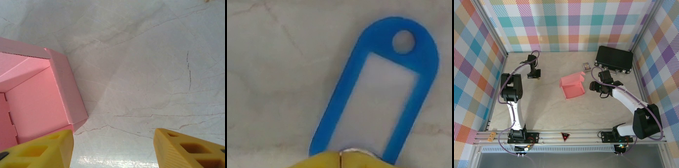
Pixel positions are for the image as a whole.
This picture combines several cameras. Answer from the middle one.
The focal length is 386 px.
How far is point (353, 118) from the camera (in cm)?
10.2
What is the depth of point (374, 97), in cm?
10.1
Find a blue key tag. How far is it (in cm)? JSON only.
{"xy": [375, 99], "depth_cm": 10.2}
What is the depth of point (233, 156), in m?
0.103
